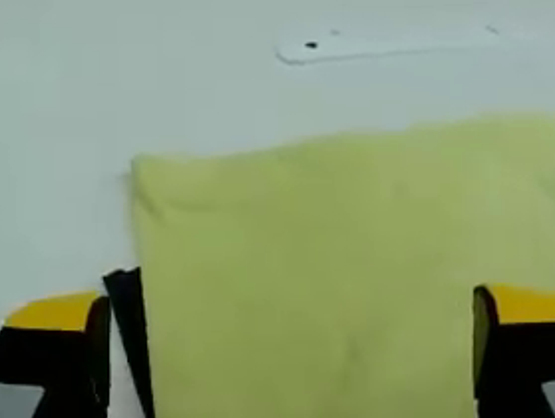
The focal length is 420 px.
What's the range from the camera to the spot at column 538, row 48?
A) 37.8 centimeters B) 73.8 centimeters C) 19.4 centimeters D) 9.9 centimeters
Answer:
A
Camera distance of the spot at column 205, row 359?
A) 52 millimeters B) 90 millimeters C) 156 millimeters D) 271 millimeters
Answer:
C
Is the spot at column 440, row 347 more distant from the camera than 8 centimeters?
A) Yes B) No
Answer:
A
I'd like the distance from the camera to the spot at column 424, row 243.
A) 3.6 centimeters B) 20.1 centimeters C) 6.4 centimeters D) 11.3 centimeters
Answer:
B
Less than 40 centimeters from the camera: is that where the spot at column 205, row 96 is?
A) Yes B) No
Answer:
A
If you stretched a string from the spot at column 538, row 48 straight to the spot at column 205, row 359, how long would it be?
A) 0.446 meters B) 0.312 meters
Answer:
A
